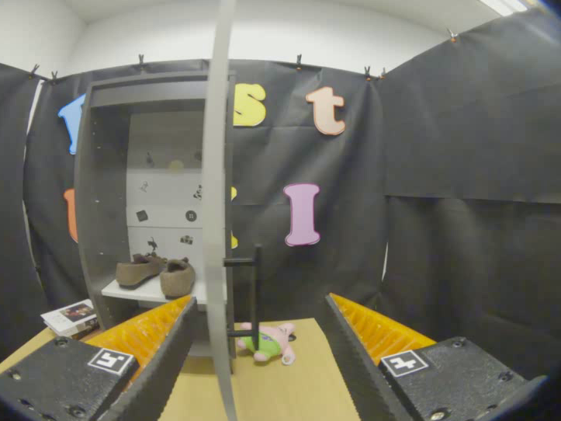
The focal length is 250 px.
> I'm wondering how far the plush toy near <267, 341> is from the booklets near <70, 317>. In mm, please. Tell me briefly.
Roughly 717 mm in a straight line.
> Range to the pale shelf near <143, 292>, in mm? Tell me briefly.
About 571 mm from the camera.
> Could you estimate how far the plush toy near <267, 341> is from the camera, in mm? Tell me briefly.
About 712 mm from the camera.
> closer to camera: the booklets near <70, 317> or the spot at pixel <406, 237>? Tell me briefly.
The booklets near <70, 317> is nearer.
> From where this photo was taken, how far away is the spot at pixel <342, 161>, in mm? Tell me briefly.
1148 mm, roughly.
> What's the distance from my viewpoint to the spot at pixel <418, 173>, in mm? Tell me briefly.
Roughly 970 mm.
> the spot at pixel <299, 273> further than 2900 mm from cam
no
